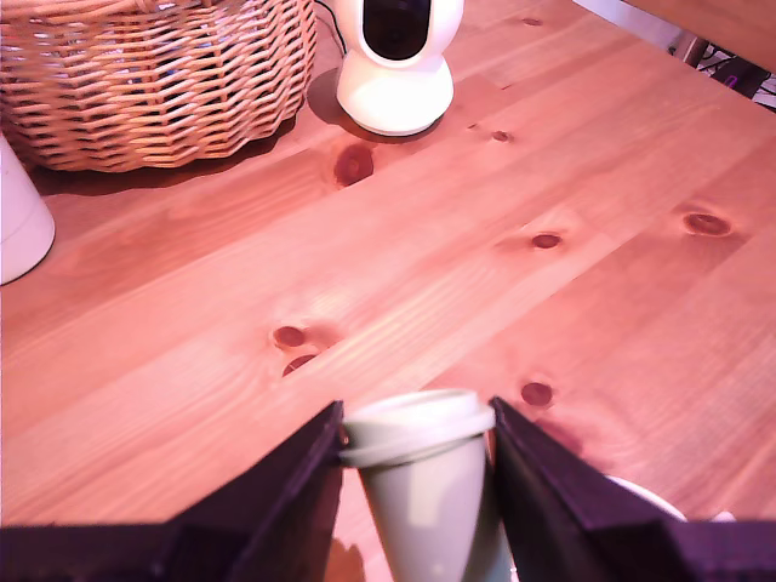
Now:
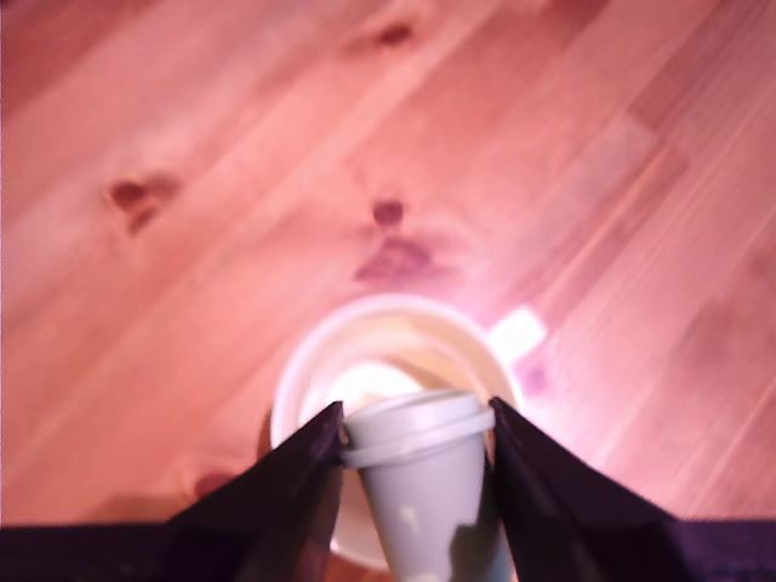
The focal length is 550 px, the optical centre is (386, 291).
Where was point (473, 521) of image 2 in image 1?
moved
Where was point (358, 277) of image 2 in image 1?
hidden
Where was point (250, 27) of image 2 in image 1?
[418, 217]
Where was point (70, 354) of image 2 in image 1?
[202, 485]
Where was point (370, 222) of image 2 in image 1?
[518, 401]
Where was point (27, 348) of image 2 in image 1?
[161, 470]
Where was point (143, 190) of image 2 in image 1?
[304, 337]
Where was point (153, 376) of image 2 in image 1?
hidden
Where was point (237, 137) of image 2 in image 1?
[396, 303]
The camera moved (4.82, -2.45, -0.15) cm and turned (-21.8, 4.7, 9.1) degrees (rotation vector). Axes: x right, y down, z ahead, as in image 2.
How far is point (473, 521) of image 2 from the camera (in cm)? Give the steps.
Same point in image 1: it moved, so can't triangulate
Estimated depth ≈ 10.6 cm
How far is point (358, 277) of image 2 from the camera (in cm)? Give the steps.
Same point in image 1: hidden, so can't triangulate
Estimated depth ≈ 26.0 cm
